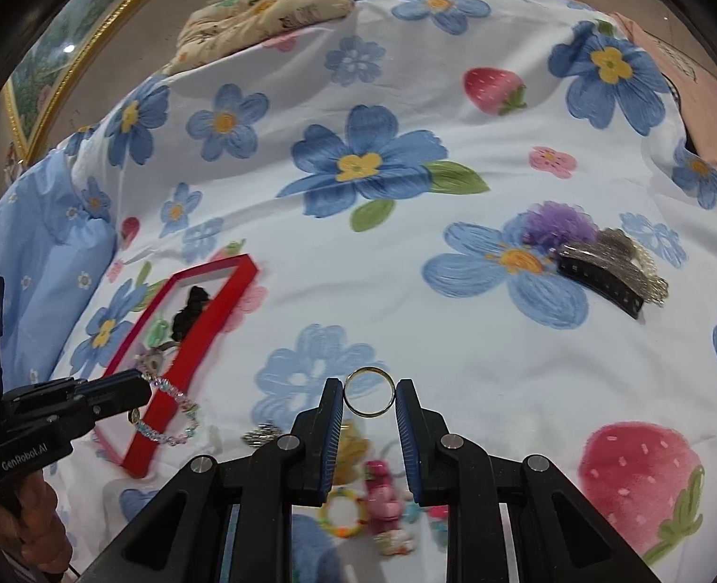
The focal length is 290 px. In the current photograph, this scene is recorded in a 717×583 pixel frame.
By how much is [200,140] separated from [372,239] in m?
0.46

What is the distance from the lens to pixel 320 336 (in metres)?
0.24

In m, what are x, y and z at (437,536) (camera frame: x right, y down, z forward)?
(0.041, 0.128, 0.108)

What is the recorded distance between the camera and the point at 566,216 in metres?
0.22

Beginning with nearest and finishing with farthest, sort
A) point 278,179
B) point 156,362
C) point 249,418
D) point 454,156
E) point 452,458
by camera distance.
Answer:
point 452,458 → point 249,418 → point 156,362 → point 454,156 → point 278,179

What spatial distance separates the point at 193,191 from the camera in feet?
1.80

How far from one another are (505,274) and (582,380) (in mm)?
104

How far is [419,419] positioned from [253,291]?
28.2 cm

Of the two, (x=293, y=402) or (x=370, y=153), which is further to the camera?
(x=370, y=153)

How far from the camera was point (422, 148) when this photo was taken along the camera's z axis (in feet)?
1.39

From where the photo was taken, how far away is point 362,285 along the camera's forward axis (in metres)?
0.27

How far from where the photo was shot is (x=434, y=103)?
42.1 centimetres

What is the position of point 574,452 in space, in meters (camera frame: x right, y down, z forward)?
(0.121, 0.088, 0.110)

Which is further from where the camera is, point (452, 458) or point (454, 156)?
point (454, 156)

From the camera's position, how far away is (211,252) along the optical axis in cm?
46.6

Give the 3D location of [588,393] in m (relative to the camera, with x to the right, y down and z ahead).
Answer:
(0.145, 0.062, 0.132)

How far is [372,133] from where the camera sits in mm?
462

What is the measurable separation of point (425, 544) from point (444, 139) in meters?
0.51

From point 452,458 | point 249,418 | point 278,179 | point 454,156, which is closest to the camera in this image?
point 452,458

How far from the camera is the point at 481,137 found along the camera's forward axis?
0.40 meters

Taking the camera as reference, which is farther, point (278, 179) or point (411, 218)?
point (278, 179)

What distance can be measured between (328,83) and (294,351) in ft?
1.57

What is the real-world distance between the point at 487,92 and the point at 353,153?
0.881 ft
